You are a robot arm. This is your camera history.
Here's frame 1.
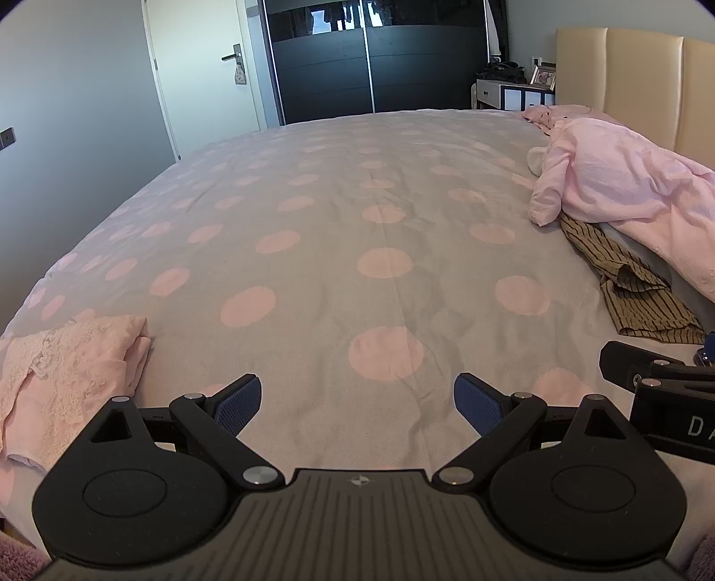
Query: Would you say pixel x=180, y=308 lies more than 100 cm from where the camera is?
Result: no
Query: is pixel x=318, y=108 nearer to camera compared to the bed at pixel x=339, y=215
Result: no
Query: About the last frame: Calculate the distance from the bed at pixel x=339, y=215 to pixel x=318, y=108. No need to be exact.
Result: ~209 cm
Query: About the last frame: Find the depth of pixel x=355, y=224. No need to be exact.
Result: ~53 cm
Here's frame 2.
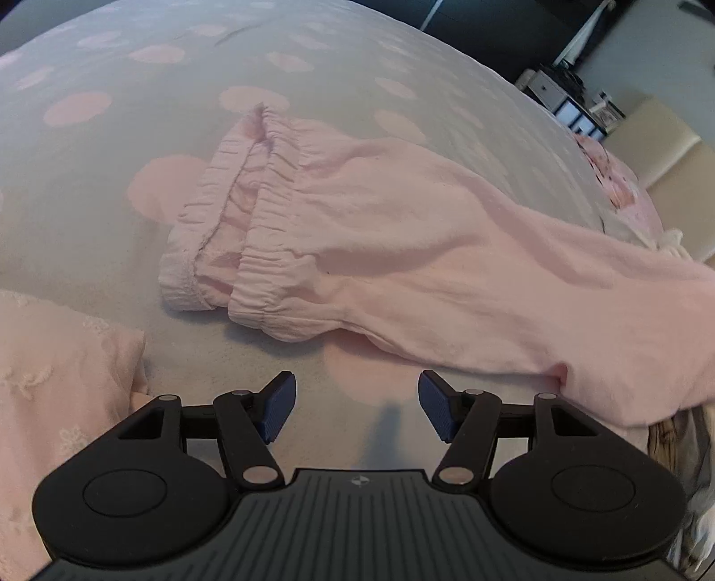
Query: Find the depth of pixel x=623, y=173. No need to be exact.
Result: ~96 cm
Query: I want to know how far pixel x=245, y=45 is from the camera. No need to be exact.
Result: ~33 cm
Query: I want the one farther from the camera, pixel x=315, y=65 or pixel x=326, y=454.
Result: pixel x=315, y=65
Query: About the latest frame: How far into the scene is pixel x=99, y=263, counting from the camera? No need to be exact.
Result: ~14 cm
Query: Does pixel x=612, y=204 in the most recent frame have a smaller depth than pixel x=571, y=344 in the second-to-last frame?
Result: no
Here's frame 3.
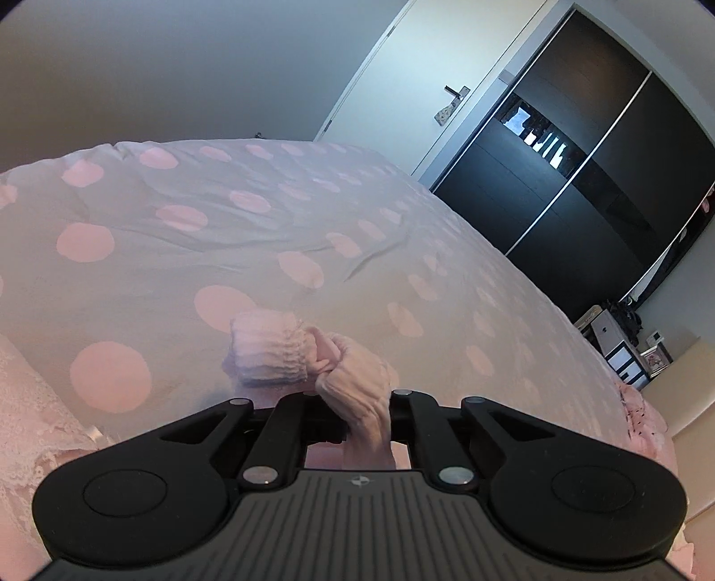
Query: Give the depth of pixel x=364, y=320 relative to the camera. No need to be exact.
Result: ~47 cm
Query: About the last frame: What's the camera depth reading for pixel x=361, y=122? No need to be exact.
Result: ~222 cm
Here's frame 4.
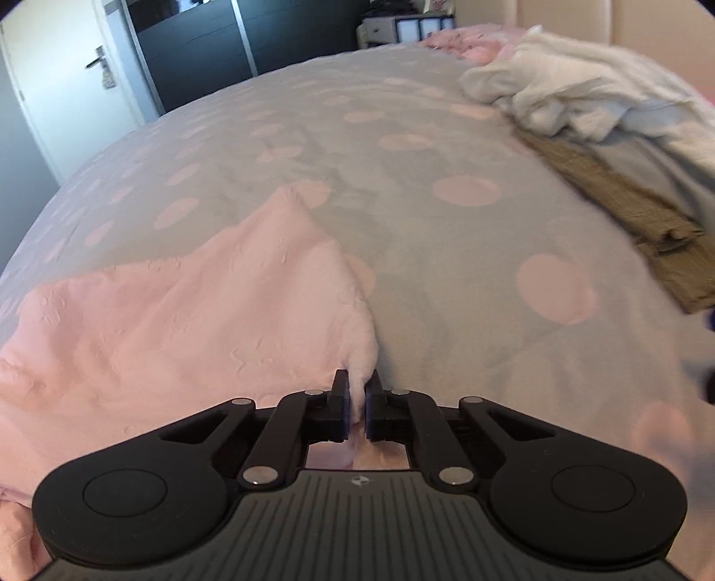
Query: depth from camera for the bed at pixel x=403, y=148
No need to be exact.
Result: ~41 cm
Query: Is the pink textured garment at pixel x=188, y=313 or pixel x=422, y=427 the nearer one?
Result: pixel x=422, y=427
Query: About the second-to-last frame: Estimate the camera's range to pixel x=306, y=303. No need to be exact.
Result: ~42 cm
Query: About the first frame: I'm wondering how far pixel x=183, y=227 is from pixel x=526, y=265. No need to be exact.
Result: ~63 cm
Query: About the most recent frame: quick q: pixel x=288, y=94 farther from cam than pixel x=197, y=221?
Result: yes
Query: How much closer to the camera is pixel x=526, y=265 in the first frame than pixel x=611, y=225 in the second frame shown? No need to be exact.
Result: 15 cm
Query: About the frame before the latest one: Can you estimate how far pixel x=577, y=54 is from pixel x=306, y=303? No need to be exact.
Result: ~249 cm
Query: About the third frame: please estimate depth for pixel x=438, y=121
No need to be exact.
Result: ~201 cm
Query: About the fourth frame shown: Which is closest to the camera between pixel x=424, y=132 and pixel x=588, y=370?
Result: pixel x=588, y=370
